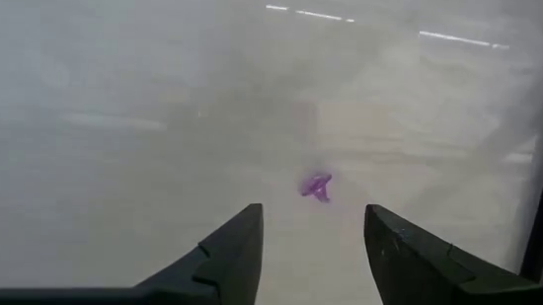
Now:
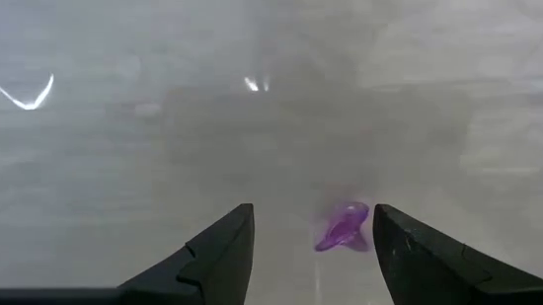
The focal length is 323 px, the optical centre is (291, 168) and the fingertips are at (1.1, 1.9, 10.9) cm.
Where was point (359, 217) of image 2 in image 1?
[325, 179]
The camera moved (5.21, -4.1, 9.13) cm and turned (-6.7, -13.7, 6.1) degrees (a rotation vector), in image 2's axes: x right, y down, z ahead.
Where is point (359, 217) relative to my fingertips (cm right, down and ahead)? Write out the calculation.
Match in image 1: (325, 179)
Lens distortion: small
Without the rotation = (325, 179) rotated by (6.7, 13.7, -6.1) degrees = (406, 132)
Disparity in y = 132 − 217 = -85 px
Pixels from centre = 132 − 168 = -36 px
Depth = (focal length × move down − pixels from centre × move ahead) ÷ disparity = (323 × (-4.1) − (-36) × 9.13) ÷ (-85) = (-1324.3 − (-328.68)) ÷ (-85) = -995.62 ÷ (-85) = 11.7 cm
Right of the camera = (x − centre x) × depth ÷ focal length = (359 − 291) × 11.7 ÷ 323 = 2.5 cm
Down from the camera = (y − centre y) × depth ÷ focal length = (217 − 168) × 11.7 ÷ 323 = 1.8 cm
Offset = (right, down, depth) − fingertips = (2.5, 1.8, 11.7) − (1.1, 1.9, 10.9) = (1.4, -0.1, 0.8) cm
Between the fingers? maybe
